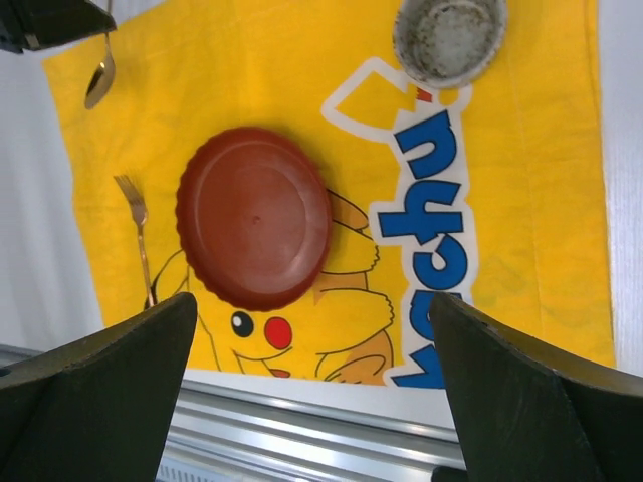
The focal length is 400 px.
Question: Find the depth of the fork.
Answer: It's roughly 44.8 centimetres from the lens.

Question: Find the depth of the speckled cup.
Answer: It's roughly 28.6 centimetres from the lens.

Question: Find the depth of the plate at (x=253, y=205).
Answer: It's roughly 38.4 centimetres from the lens.

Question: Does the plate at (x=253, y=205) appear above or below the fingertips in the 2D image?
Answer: The plate at (x=253, y=205) appears above the fingertips in the 2D image.

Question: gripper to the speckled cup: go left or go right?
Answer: Right, judging by the image.

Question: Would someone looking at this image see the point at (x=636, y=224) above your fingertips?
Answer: Yes.

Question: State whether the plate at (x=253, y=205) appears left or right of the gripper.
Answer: Left, I think.

